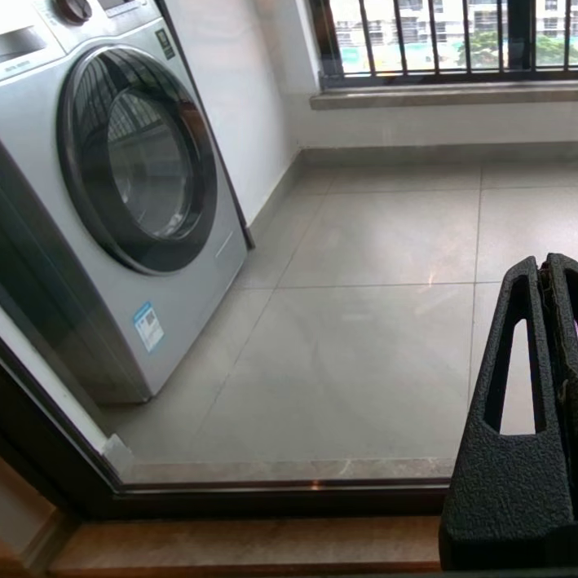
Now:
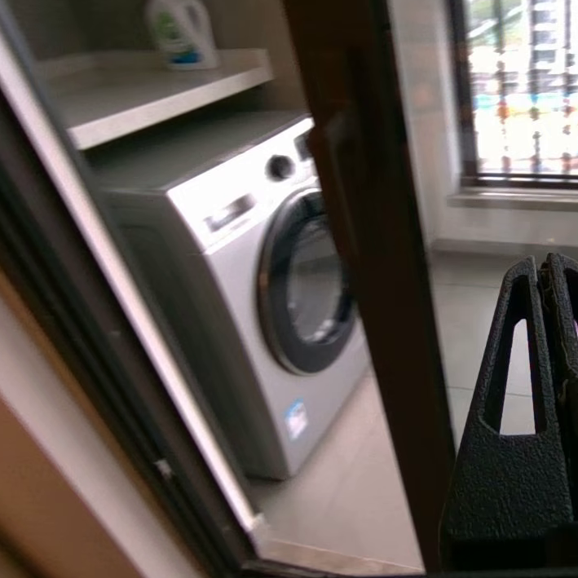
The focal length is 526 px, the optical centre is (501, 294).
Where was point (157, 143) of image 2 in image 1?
out of view
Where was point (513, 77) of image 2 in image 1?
out of view
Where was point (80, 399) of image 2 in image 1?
out of view
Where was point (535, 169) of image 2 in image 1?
[402, 61]
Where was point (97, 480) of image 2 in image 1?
out of view
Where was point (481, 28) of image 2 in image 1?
out of view
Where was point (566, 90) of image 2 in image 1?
out of view
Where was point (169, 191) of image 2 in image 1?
out of view
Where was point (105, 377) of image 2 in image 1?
out of view
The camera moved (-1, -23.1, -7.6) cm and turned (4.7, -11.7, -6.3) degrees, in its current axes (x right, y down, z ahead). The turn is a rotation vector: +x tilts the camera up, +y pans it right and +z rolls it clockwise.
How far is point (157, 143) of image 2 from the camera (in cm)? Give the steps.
Match in image 1: out of view, so can't triangulate
Depth ≈ 126.5 cm
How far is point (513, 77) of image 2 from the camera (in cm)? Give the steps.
Match in image 1: out of view, so can't triangulate
Depth ≈ 208.9 cm
